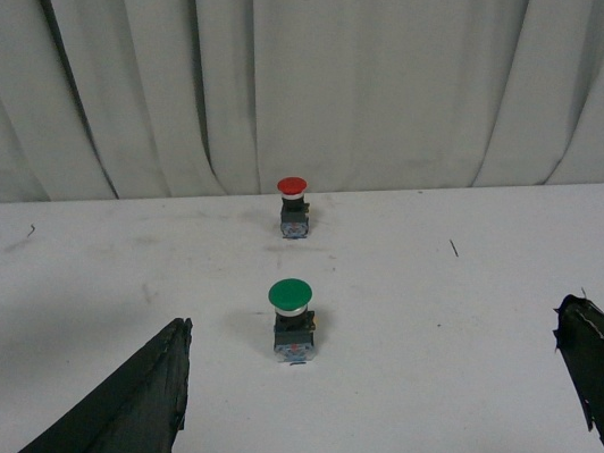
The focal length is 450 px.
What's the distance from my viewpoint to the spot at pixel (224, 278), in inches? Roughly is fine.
21
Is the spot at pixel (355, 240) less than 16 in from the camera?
nope
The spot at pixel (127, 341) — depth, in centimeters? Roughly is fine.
47
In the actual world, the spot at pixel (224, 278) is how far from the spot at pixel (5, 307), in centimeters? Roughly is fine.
25
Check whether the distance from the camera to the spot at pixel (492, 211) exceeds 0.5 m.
yep
